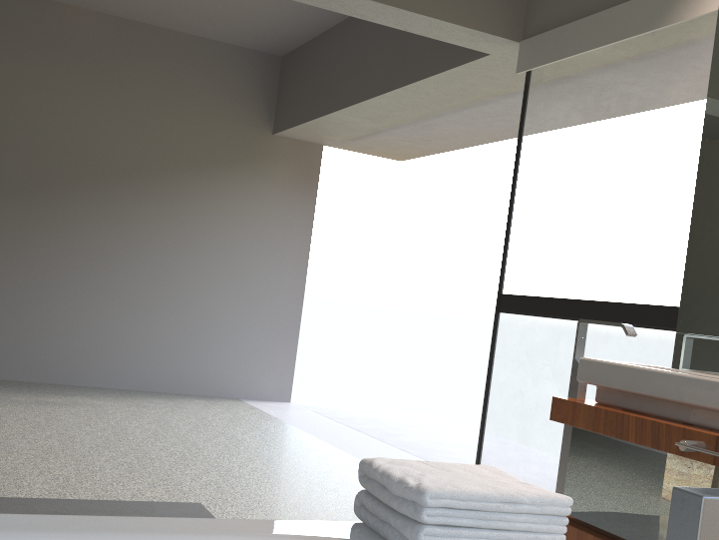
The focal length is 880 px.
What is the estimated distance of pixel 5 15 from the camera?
22.3 feet

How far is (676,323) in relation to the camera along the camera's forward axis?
3346 millimetres

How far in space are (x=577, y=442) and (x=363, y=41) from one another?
3.93 m

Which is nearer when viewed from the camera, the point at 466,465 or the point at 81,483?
the point at 466,465

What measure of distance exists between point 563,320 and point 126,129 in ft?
12.4

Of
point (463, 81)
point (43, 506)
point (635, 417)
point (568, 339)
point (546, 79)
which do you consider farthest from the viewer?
point (546, 79)

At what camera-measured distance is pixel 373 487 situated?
169 centimetres

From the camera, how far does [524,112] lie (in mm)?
4442

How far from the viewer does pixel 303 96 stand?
7.14 metres

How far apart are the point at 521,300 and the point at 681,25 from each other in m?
5.73

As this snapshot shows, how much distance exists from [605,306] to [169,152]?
4.63 meters

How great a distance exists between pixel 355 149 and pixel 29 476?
188 inches

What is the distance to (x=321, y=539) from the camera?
1.58 m

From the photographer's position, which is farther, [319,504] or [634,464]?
[319,504]

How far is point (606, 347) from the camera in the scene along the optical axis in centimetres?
597

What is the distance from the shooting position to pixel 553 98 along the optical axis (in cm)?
1038

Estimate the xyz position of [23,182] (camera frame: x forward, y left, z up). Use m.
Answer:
(6.87, 2.63, 0.69)

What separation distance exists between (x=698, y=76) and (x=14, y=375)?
683 centimetres

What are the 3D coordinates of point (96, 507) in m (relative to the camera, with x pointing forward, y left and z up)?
(3.46, 1.05, -0.95)

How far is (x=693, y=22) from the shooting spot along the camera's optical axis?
8.57 meters

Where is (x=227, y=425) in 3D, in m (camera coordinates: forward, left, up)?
(6.03, 0.91, -1.07)

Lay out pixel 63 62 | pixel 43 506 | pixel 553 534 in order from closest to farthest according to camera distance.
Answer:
pixel 553 534 → pixel 43 506 → pixel 63 62

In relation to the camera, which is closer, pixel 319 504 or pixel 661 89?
pixel 319 504
